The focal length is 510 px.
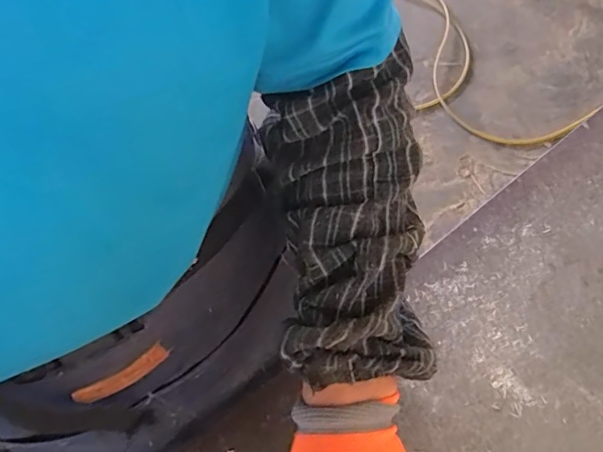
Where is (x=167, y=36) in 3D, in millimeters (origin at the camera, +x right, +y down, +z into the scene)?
(-58, -85, 241)

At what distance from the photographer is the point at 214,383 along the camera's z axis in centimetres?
48.6

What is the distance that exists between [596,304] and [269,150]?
0.36 meters

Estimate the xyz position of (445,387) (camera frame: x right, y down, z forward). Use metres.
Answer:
(0.139, 0.155, 0.476)

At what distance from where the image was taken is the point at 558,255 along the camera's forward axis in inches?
20.24

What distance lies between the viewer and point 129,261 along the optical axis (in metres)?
0.30

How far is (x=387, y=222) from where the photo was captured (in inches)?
13.73

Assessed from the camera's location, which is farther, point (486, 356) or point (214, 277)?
point (486, 356)

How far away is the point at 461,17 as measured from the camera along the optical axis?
1.78 meters

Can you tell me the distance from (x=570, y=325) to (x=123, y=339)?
15.82 inches

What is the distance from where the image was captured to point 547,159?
57.2 centimetres

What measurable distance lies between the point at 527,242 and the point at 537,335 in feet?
0.34

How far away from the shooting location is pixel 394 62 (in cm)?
34.0

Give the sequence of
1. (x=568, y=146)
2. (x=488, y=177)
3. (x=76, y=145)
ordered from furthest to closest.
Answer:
(x=488, y=177)
(x=568, y=146)
(x=76, y=145)

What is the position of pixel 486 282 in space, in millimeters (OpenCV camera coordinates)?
(197, 60, 519)

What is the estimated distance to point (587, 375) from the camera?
0.45 meters

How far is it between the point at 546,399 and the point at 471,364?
0.07 metres

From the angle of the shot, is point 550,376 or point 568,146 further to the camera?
point 568,146

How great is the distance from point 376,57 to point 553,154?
0.36 metres

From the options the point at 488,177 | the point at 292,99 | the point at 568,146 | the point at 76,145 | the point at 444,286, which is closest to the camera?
the point at 76,145

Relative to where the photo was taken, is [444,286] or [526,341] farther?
[444,286]

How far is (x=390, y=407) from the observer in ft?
1.12

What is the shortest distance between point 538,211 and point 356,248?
318 mm
